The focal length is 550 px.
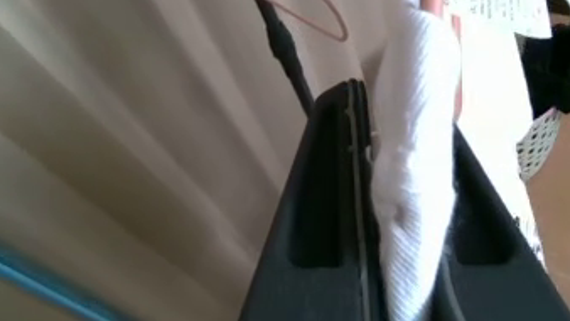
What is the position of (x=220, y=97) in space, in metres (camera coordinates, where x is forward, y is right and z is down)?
(1.009, -0.117, -0.118)

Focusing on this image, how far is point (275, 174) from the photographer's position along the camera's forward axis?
49.66 inches

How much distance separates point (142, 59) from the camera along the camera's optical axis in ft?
2.715

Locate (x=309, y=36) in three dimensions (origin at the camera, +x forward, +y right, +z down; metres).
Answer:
(1.127, 0.052, -0.260)

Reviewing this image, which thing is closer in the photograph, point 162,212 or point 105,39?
point 105,39

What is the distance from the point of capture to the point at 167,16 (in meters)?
0.838

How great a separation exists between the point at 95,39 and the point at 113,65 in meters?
0.049

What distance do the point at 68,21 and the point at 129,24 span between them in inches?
3.79

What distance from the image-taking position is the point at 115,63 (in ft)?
2.584

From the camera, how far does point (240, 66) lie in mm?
1031

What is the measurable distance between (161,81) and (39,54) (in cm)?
21.4

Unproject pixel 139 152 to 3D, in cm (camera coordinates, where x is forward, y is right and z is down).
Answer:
(88.4, -22.7, -1.4)

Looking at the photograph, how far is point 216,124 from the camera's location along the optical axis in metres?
1.031

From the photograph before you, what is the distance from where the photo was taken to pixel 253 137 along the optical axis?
1.149m

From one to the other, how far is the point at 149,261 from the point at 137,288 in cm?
4.8

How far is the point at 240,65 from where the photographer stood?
1.029 meters

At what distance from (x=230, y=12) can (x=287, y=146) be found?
1.312 ft

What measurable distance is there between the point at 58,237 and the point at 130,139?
0.566 ft

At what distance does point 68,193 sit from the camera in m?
0.799
